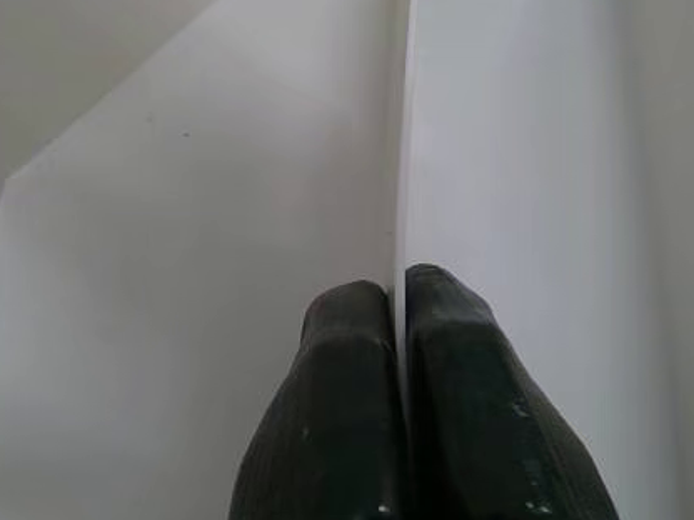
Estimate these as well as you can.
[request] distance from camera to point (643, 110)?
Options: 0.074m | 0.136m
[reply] 0.136m
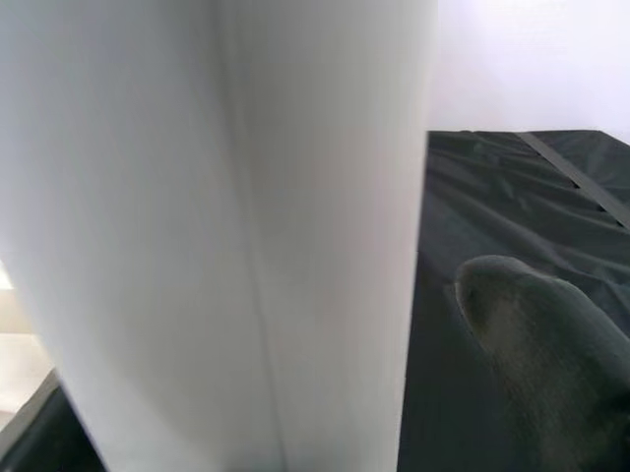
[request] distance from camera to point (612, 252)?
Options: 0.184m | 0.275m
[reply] 0.275m
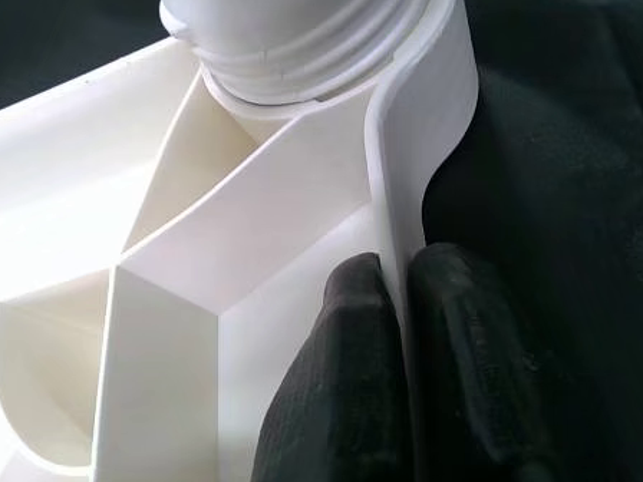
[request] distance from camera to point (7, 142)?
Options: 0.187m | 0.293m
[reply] 0.187m
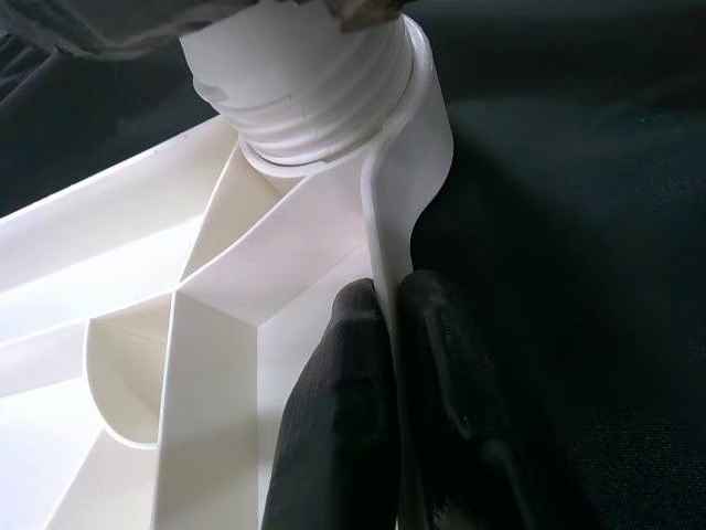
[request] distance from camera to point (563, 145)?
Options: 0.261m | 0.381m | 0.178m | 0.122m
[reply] 0.122m
